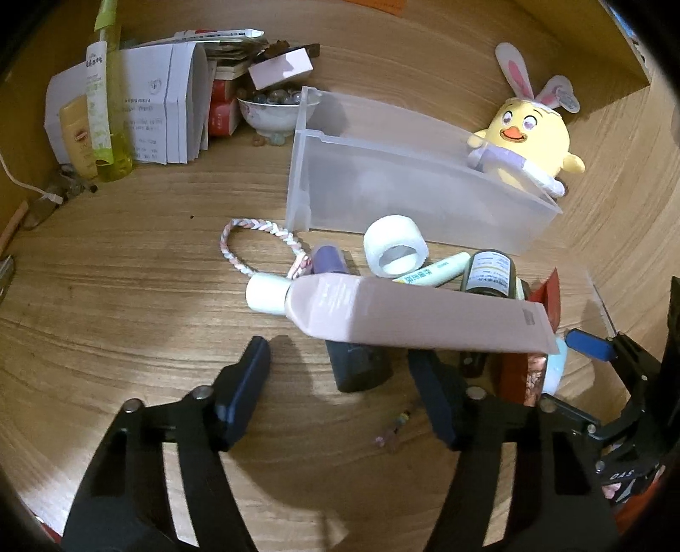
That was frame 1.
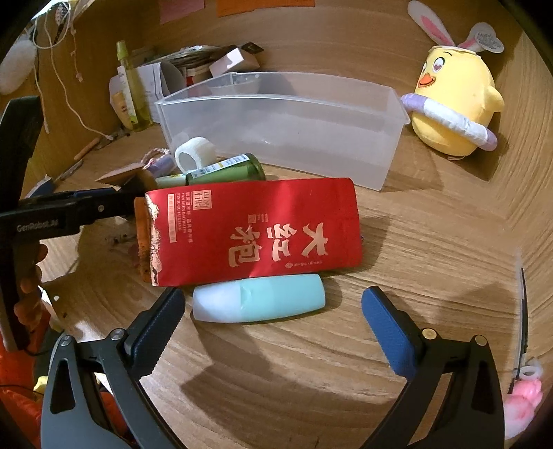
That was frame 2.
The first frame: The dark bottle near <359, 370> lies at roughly 10.4 cm from the camera.
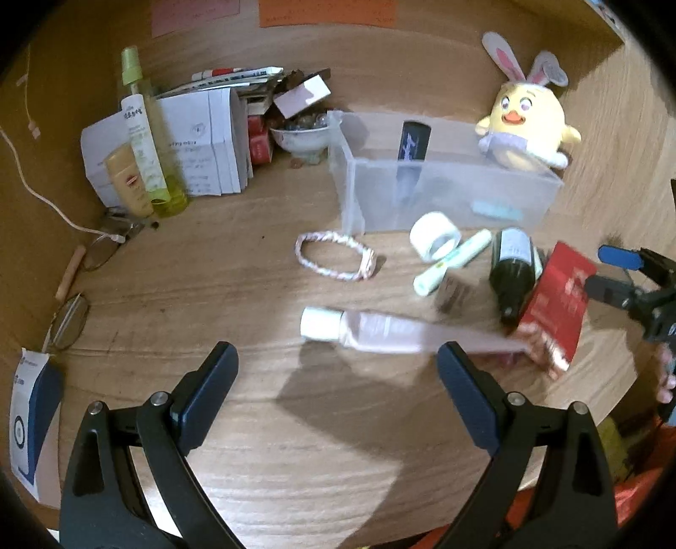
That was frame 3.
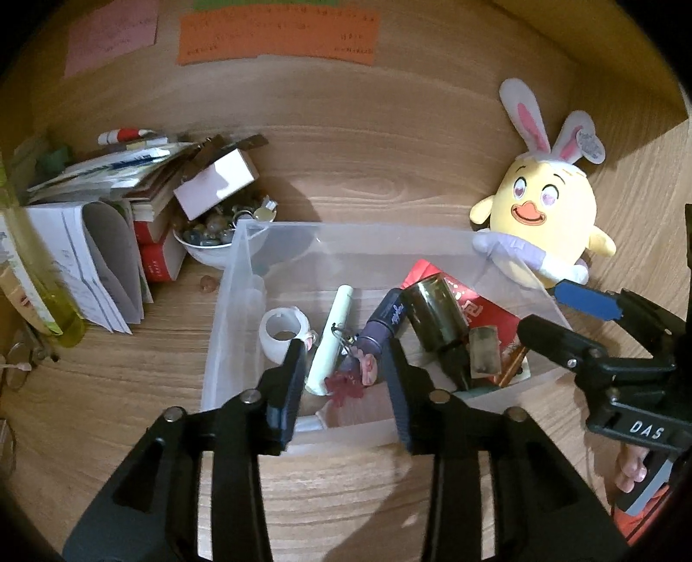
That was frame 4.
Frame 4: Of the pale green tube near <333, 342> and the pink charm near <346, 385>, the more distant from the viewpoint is the pale green tube.
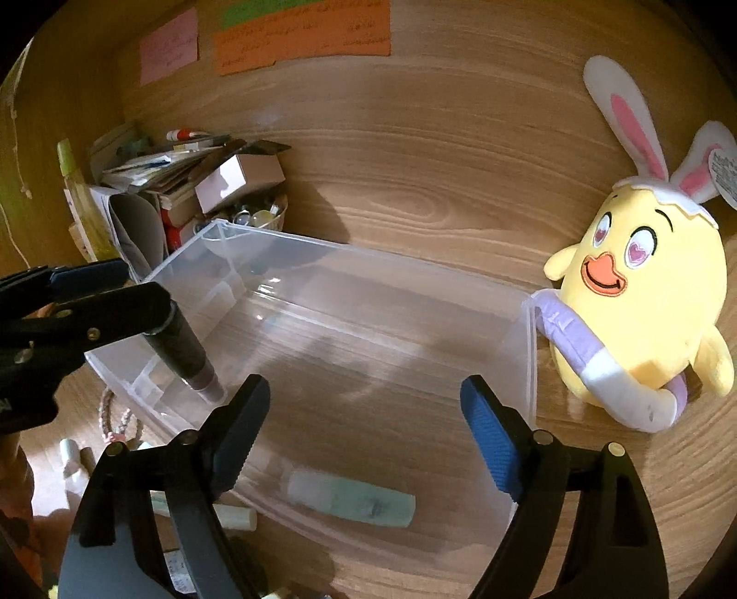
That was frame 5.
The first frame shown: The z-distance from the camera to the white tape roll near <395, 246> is 15.8 cm.
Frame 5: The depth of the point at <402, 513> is 13.5 cm.
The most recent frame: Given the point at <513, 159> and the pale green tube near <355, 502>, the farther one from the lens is the point at <513, 159>.
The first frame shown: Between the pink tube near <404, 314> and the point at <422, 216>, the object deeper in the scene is the point at <422, 216>.
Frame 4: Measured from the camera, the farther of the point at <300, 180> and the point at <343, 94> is the point at <300, 180>.
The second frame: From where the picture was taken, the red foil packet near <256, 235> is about 11.2 cm away.
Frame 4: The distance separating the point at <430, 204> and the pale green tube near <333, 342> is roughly 25.4 cm.
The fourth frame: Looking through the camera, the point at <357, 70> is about 21.5 cm away.
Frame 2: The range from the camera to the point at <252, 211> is 11.2 cm.
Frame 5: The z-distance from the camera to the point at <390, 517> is 13.4 cm.
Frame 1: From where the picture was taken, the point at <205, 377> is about 10.8 cm away.
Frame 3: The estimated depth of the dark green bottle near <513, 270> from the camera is 16.8 cm.
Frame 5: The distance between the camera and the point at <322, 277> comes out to 21.6 cm.
